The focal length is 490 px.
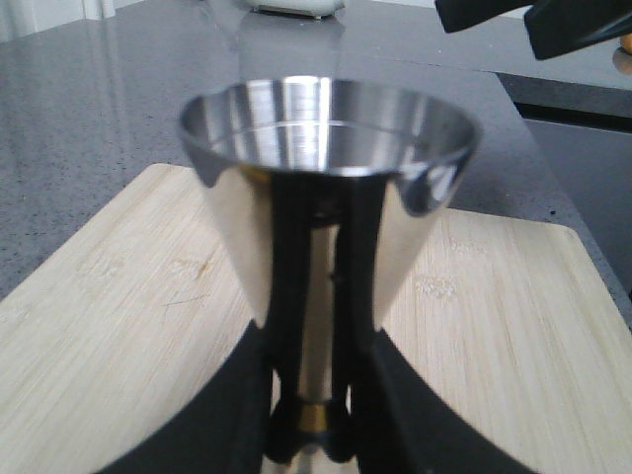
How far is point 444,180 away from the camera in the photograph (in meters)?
0.070

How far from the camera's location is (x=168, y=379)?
18.3 cm

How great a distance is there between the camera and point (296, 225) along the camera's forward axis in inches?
2.56

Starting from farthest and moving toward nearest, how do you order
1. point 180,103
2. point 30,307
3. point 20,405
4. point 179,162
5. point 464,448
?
1. point 180,103
2. point 179,162
3. point 30,307
4. point 20,405
5. point 464,448

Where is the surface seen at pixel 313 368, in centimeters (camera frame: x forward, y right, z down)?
(9.0, -0.1, 2.8)

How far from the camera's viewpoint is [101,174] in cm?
35.0

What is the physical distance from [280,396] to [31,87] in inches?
19.56

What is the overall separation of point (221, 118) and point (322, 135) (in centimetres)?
2.2

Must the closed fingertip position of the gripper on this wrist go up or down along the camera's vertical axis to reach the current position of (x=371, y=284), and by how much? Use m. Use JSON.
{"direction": "up", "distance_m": 0.022}

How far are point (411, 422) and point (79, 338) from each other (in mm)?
165

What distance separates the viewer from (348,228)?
6.6 cm

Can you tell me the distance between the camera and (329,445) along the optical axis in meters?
0.103

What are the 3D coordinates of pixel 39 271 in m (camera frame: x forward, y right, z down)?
(0.228, -0.129, 0.025)

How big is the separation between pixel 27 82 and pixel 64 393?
0.427 metres

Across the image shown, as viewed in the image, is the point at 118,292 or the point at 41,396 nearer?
the point at 41,396

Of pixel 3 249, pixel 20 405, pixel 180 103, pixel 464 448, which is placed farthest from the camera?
pixel 180 103

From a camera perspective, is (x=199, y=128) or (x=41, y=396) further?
(x=41, y=396)

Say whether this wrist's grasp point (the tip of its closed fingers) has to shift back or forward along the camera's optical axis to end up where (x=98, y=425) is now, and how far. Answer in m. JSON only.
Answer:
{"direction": "forward", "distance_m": 0.049}

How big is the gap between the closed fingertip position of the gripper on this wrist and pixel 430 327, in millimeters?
117

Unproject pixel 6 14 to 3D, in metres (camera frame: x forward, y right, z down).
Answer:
(0.621, -0.393, -0.257)

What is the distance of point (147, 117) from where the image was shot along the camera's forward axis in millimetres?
449

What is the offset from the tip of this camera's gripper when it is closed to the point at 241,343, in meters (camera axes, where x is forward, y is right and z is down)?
(-0.017, -0.015, -0.007)

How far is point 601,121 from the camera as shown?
0.726 meters

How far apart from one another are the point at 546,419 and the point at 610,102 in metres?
0.668

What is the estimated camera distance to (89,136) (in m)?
0.401

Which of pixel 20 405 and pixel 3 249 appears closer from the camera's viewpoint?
pixel 20 405

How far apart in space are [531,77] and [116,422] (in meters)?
0.713
